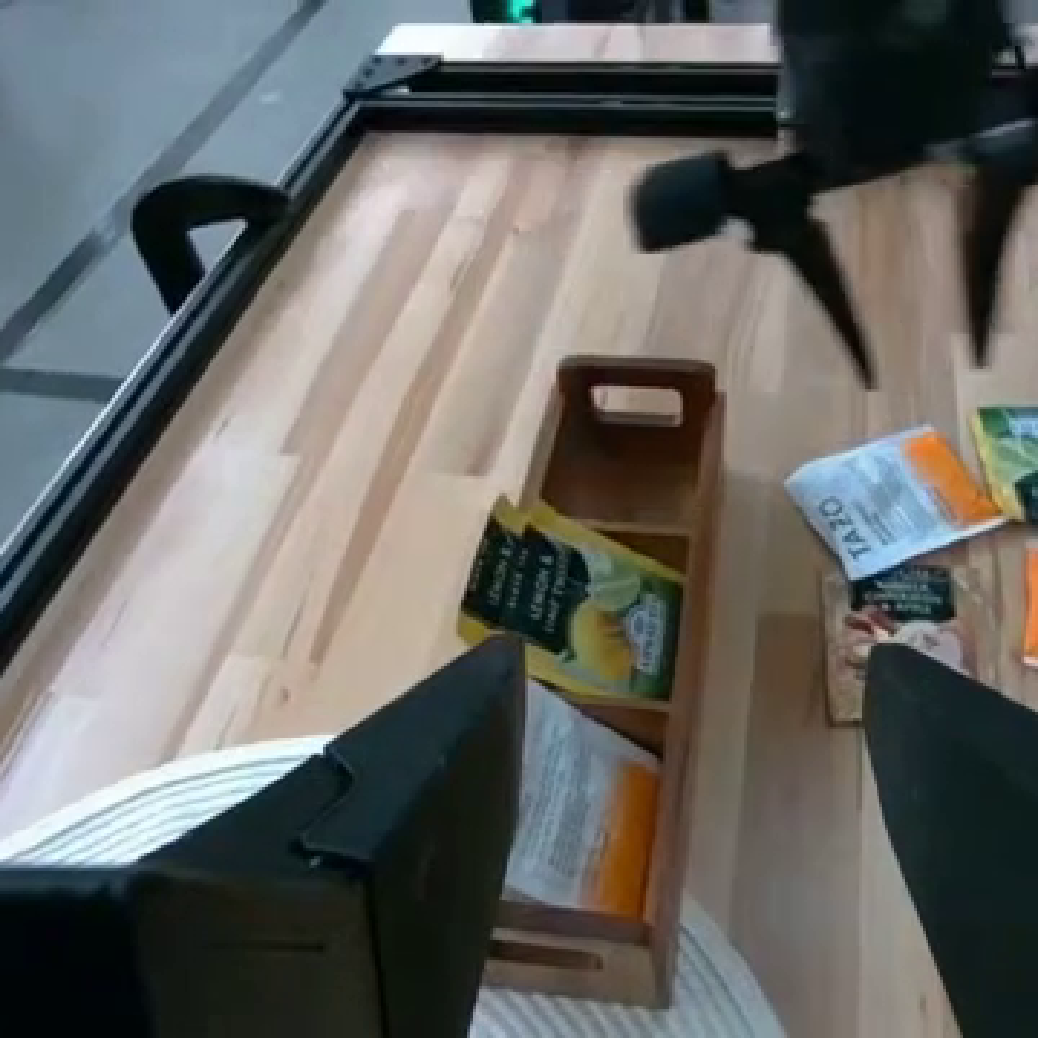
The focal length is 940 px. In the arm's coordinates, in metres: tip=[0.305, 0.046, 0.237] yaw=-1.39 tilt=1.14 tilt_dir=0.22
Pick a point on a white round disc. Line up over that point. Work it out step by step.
White round disc: at (134, 823)
Spot straight below the gripper: below the image
Error right in the image ≈ -0.215 m
Error up in the image ≈ 0.104 m
Image right, in the arm's axes = (cos(yaw), sin(yaw)) = (cos(-1.39), sin(-1.39)) = (0.180, -0.984)
Image up, in the arm's axes = (-sin(yaw), cos(yaw)) = (0.984, 0.180)
Move = error right * image right + error up * image up = -0.215 * (0.180, -0.984) + 0.104 * (0.984, 0.180) = (0.064, 0.230) m
New position = tip + move = (0.305, 0.046) + (0.064, 0.230) = (0.369, 0.276) m
Length of the move = sqrt(0.064^2 + 0.230^2) = 0.239 m
Lined up to begin with (within 0.02 m)? 0.239 >= 0.02, so no
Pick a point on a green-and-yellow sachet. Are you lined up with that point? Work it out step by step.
Green-and-yellow sachet: at (563, 589)
Spot straight below the gripper: below the image
Error right in the image ≈ -0.048 m
Error up in the image ≈ 0.161 m
Image right, in the arm's axes = (cos(yaw), sin(yaw)) = (cos(-1.39), sin(-1.39)) = (0.180, -0.984)
Image up, in the arm's axes = (-sin(yaw), cos(yaw)) = (0.984, 0.180)
Move = error right * image right + error up * image up = -0.048 * (0.180, -0.984) + 0.161 * (0.984, 0.180) = (0.150, 0.076) m
New position = tip + move = (0.305, 0.046) + (0.150, 0.076) = (0.455, 0.122) m
Length of the move = sqrt(0.150^2 + 0.076^2) = 0.168 m
Lined up (within 0.02 m)? 0.168 >= 0.02, so no
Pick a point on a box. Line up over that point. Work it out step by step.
Box: at (630, 664)
Spot straight below the gripper: below the image
Error right in the image ≈ -0.025 m
Error up in the image ≈ 0.141 m
Image right, in the arm's axes = (cos(yaw), sin(yaw)) = (cos(-1.39), sin(-1.39)) = (0.180, -0.984)
Image up, in the arm's axes = (-sin(yaw), cos(yaw)) = (0.984, 0.180)
Move = error right * image right + error up * image up = -0.025 * (0.180, -0.984) + 0.141 * (0.984, 0.180) = (0.134, 0.050) m
New position = tip + move = (0.305, 0.046) + (0.134, 0.050) = (0.439, 0.096) m
Length of the move = sqrt(0.134^2 + 0.050^2) = 0.143 m
Lined up to begin with (within 0.02 m)? 0.143 >= 0.02, so no
